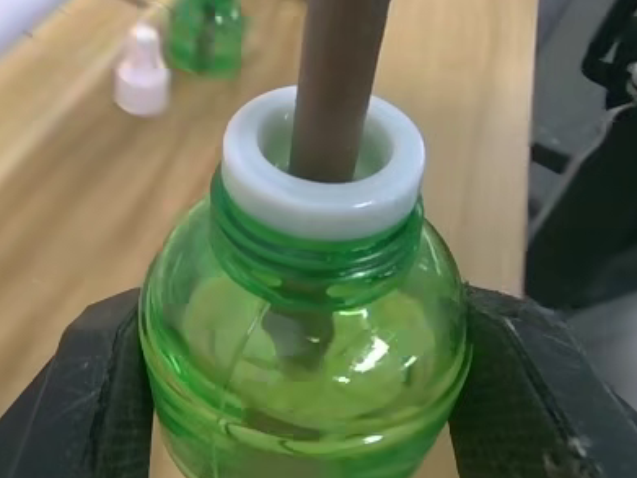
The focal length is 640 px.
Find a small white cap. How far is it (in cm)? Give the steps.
Pixel: (142, 80)
Edges: (142, 22), (142, 116)
Apparent size = 116 - 22 = 94 px
Physical size ≈ 4.6 cm
Depth = focal length * physical size / apparent size = 640 * 4.6 / 94 = 31.3 cm
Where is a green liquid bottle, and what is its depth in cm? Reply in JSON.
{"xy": [303, 366], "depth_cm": 7.2}
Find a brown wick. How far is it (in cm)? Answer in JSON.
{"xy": [349, 25], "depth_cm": 5.9}
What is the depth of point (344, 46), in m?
0.061
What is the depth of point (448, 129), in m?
0.366
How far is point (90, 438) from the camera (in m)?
0.063
